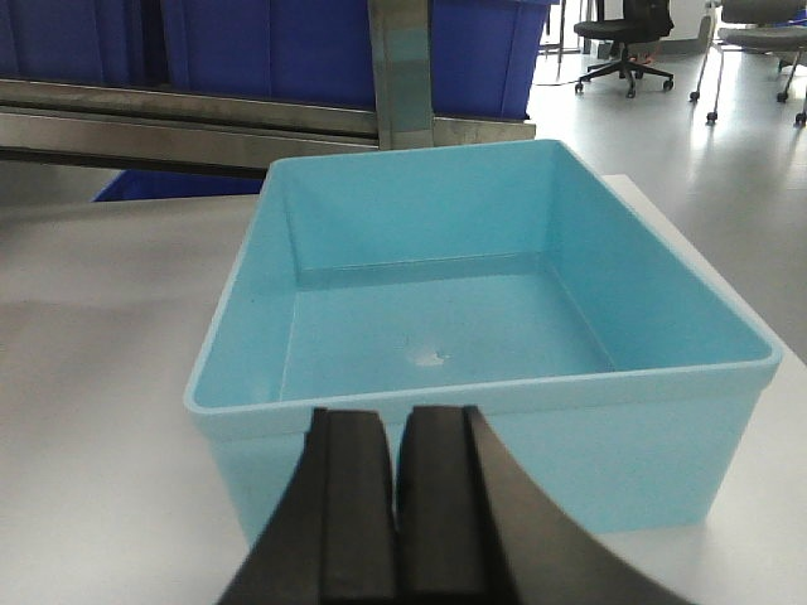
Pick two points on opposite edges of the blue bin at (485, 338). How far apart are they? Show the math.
Actual size ≈ 24.3 cm
Edge pixels: (204, 344), (768, 332)
Size in pixels = √((768 - 204)² + (344 - 332)²) = 564 px
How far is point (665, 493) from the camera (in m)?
0.291
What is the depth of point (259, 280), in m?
0.395
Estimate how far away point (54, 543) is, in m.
0.313
